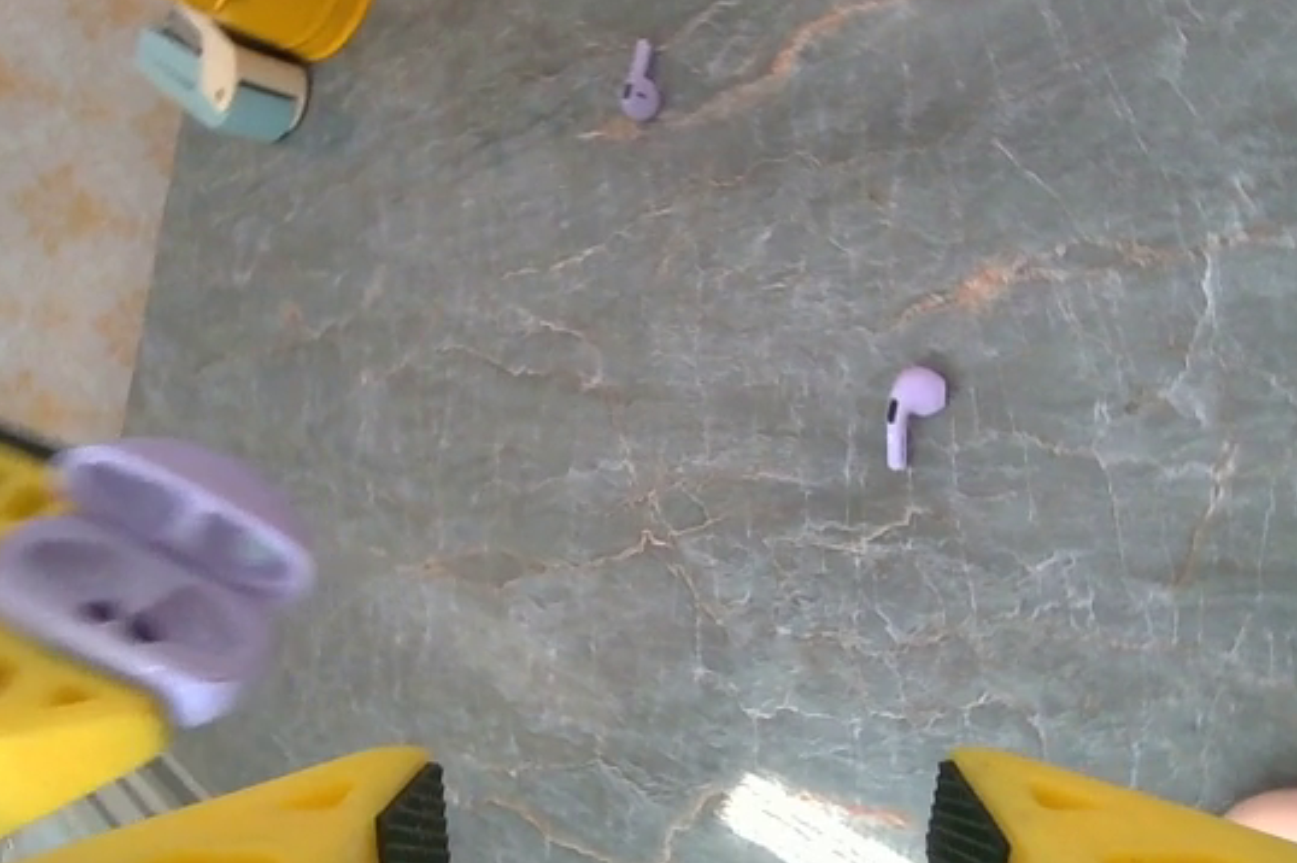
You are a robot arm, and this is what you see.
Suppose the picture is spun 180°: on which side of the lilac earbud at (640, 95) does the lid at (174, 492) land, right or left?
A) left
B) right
B

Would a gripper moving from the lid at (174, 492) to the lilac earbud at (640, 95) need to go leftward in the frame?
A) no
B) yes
A

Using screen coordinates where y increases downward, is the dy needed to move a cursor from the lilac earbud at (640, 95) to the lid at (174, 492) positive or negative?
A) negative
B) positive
B

